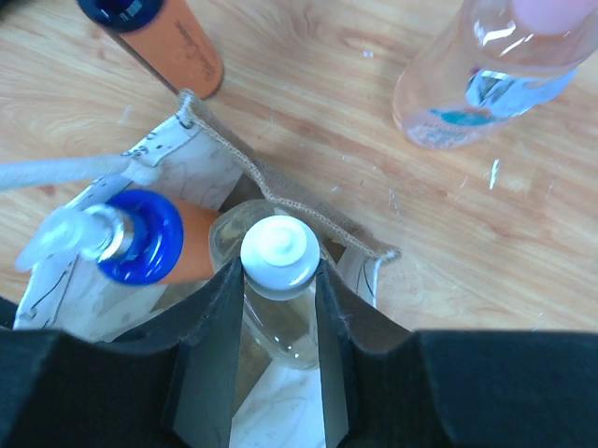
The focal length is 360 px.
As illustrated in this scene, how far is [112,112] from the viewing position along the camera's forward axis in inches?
13.73

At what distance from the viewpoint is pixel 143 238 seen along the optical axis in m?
0.187

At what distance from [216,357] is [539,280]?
0.319 metres

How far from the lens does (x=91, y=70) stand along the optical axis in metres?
0.352

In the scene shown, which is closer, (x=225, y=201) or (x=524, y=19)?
(x=524, y=19)

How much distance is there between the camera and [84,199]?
19.2cm

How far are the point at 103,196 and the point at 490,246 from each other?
0.990 feet

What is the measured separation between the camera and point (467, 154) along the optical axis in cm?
32.1

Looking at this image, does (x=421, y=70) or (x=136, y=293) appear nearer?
(x=421, y=70)

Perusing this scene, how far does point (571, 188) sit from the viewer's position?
313 mm

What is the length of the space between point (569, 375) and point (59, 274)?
0.768ft

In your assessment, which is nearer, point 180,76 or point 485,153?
point 180,76

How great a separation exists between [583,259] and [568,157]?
89mm

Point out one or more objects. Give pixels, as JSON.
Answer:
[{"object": "white-capped clear bottle", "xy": [278, 248]}, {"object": "pink-capped clear bottle", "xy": [486, 84]}]

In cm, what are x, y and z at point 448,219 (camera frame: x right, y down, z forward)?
(13.4, -0.2, 32.0)

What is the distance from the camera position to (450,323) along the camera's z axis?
0.317 m

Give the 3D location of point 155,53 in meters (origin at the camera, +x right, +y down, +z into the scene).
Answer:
(-0.095, -0.114, 0.244)

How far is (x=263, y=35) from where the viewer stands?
13.37 inches
